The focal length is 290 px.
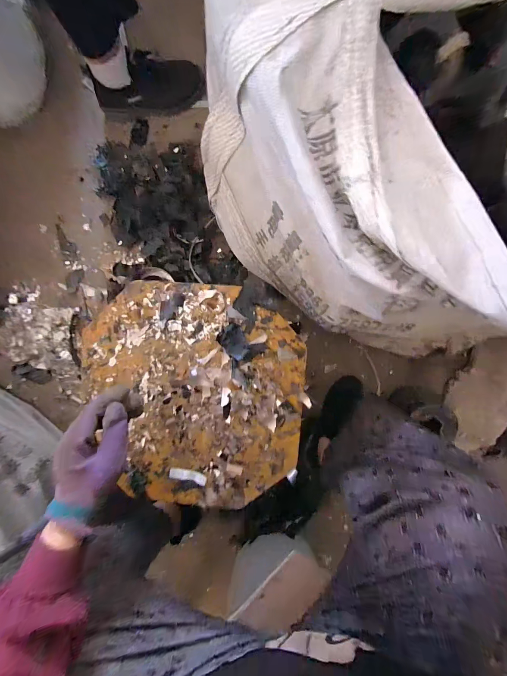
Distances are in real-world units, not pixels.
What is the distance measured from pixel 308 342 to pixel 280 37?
54.1 centimetres

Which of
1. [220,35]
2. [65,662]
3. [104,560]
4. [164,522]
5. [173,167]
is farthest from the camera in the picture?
[173,167]

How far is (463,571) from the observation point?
277 mm

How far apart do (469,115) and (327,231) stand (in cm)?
31.0

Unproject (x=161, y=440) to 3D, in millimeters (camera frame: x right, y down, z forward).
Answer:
(-152, 170, 476)

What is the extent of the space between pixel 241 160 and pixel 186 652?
27.83 inches

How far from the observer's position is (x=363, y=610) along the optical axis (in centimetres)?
36.7

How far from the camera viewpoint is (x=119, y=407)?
32.8cm

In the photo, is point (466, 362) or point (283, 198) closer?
point (283, 198)

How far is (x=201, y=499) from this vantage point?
0.476 metres

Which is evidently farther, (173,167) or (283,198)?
(173,167)

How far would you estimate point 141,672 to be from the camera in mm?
351

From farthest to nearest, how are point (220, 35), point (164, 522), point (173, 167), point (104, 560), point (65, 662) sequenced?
point (173, 167) → point (164, 522) → point (104, 560) → point (220, 35) → point (65, 662)

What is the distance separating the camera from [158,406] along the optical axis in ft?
1.554

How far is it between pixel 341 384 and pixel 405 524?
39.7 centimetres

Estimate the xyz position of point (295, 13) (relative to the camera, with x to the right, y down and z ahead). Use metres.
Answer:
(0.043, -0.338, 0.299)

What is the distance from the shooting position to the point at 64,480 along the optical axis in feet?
0.979

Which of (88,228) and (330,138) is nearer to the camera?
(330,138)

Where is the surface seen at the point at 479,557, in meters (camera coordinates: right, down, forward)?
(0.214, 0.208, 0.272)

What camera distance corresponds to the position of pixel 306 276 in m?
0.471

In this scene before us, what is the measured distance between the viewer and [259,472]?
469 millimetres

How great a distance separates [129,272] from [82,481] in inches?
21.95

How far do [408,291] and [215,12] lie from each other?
0.415 meters
